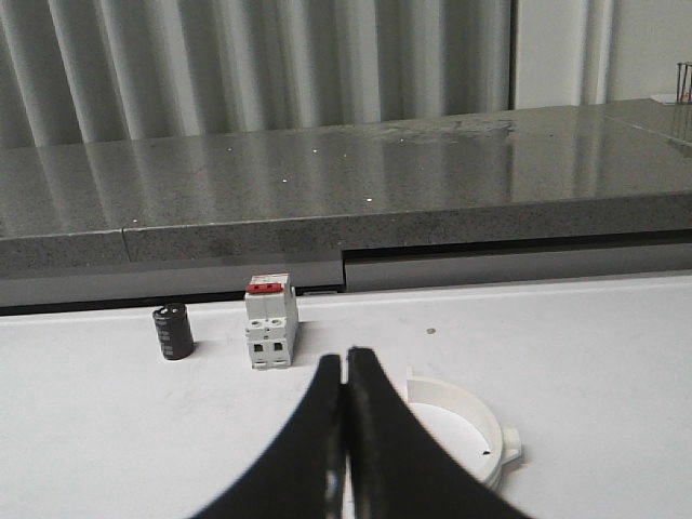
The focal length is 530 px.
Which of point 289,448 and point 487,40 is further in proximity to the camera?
point 487,40

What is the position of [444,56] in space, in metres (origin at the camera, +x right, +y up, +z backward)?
(0.203, 0.376, -1.059)

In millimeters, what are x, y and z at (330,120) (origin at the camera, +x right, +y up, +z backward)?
(-26, 269, -1136)

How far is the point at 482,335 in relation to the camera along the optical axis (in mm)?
501

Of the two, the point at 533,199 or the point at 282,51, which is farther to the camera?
the point at 282,51

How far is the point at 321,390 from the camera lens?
0.094 metres

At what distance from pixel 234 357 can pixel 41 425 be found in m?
0.162

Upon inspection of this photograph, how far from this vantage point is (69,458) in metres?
0.395

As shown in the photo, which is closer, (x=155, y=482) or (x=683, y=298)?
(x=155, y=482)

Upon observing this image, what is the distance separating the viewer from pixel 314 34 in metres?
1.063

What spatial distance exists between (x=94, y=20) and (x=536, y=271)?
1002 mm

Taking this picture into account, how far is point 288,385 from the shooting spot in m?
0.456

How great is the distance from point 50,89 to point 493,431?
115.2 cm

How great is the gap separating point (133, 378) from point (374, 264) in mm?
271

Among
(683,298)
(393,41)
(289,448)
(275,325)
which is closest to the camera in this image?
(289,448)

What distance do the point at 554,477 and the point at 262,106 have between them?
94.5 centimetres

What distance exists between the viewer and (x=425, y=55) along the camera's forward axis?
3.538 feet

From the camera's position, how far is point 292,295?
1.674 ft

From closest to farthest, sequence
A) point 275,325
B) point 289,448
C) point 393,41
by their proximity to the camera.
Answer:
1. point 289,448
2. point 275,325
3. point 393,41

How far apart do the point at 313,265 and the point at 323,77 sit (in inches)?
24.48

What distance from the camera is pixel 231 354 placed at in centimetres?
50.9

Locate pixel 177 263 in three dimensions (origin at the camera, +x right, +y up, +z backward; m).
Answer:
(-0.181, -0.018, -0.587)

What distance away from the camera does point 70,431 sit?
0.424 meters
